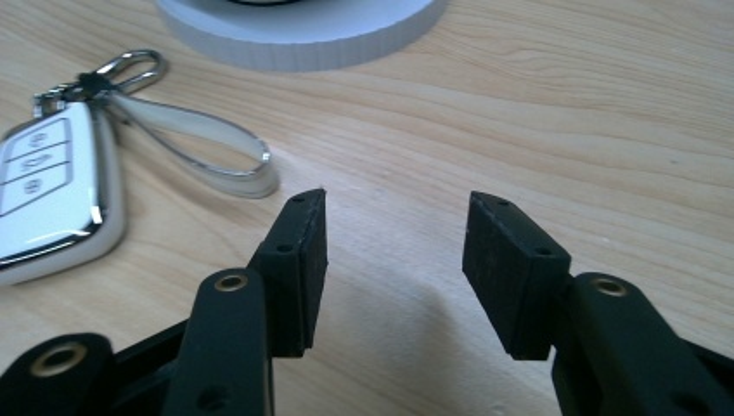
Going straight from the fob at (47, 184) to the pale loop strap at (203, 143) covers 2.1 inches.
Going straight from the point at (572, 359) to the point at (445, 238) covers 2.8 inches.
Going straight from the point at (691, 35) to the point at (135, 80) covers 11.0 inches.
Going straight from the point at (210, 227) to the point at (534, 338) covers 4.3 inches.
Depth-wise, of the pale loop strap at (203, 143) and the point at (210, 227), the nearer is the point at (210, 227).
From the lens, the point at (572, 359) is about 2.6 inches away.
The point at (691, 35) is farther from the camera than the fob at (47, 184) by 3.0 inches.
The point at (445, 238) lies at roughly 5.3 inches from the camera.
